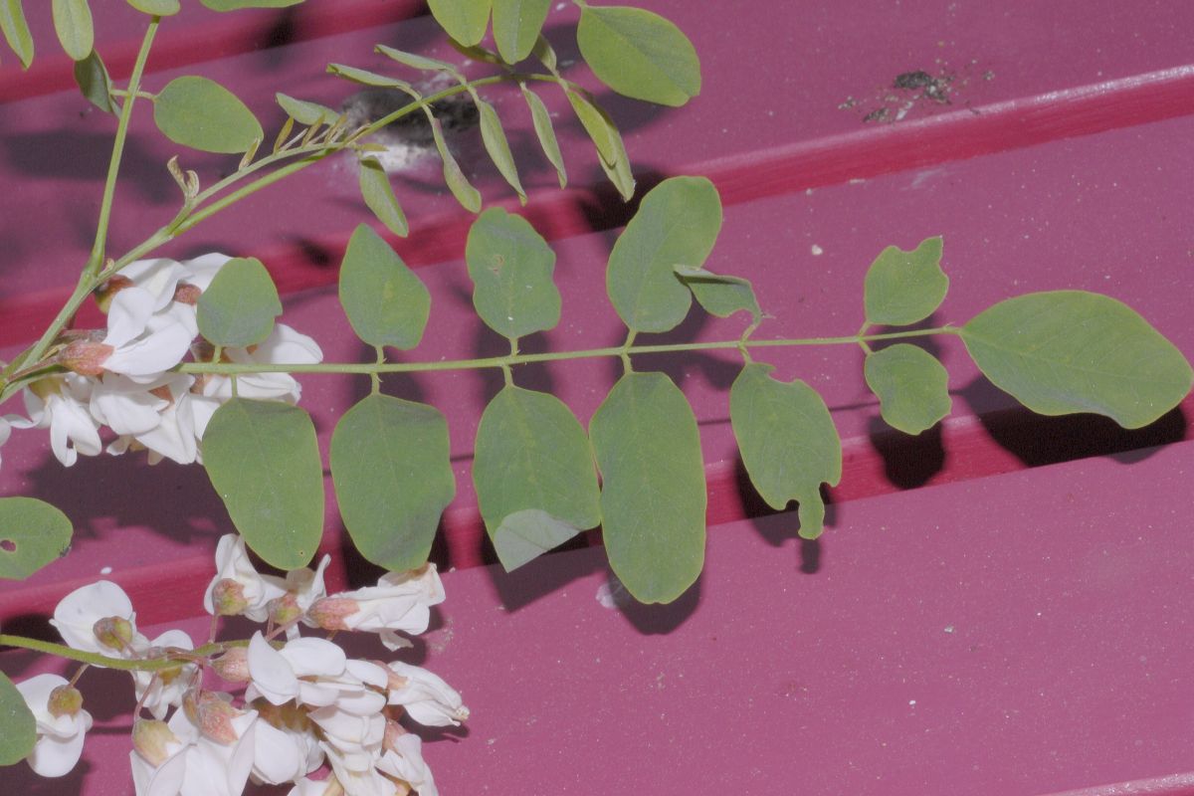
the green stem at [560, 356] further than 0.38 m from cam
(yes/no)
no

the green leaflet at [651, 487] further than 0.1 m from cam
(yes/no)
yes

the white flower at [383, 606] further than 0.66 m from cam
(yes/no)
no

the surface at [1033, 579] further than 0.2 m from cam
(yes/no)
yes

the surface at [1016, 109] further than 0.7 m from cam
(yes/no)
no

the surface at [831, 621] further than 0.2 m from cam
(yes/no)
yes

